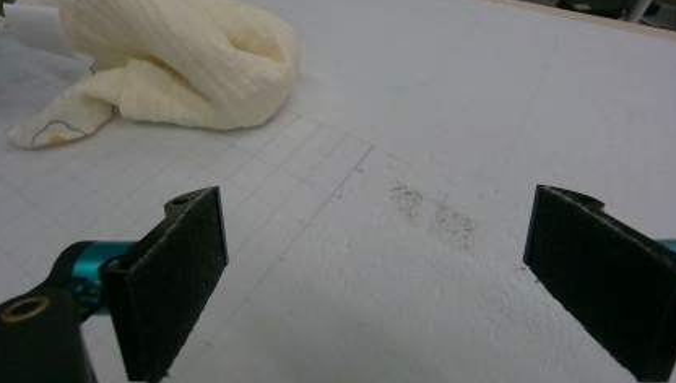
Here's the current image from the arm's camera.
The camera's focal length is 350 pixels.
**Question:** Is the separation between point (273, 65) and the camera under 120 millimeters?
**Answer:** No.

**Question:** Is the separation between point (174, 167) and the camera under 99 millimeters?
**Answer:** No.

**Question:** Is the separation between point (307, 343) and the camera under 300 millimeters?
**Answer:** Yes.

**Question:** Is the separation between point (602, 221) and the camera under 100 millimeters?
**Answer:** Yes.

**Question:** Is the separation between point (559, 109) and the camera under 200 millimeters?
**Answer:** No.

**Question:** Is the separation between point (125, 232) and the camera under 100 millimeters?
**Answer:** No.

